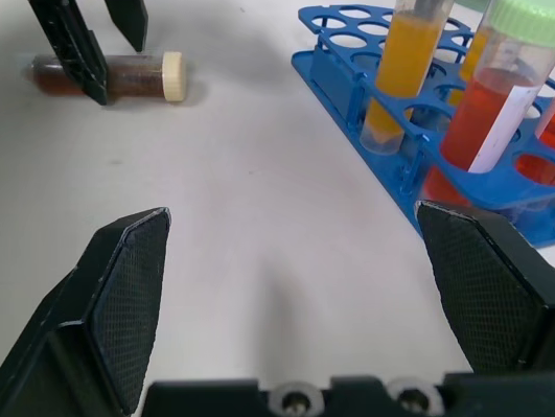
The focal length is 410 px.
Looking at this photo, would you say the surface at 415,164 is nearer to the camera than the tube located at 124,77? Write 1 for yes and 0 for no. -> 1
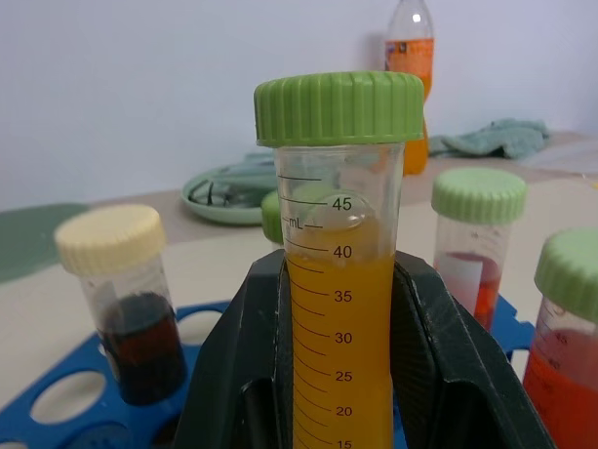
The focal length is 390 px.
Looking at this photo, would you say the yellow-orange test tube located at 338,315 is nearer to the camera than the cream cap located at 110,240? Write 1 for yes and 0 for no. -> 1
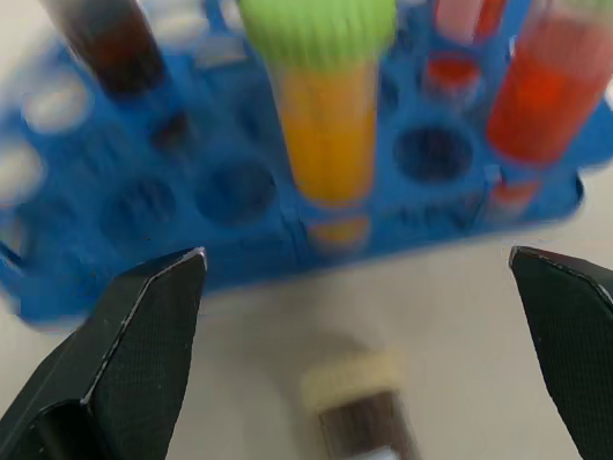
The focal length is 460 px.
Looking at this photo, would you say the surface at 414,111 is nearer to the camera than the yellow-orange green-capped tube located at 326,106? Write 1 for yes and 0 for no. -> 0
